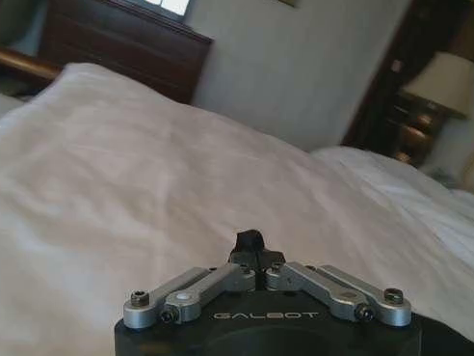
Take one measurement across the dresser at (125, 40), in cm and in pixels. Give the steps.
Actual size ≈ 110.7 cm
Edge pixels: (46, 16), (203, 64)
Size in the image = sqrt((203 - 46)^2 + (64 - 16)^2) = 164 px
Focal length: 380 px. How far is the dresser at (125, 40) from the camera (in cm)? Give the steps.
Distance = focal length * actual size / size in the image = 380 * 110.7 / 164 = 256.5 cm
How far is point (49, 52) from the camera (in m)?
2.636
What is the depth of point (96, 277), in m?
0.360
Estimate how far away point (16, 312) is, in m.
0.295
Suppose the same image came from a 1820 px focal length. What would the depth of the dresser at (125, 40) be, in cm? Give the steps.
Distance = focal length * actual size / size in the image = 1820 * 110.7 / 164 = 1228.5 cm
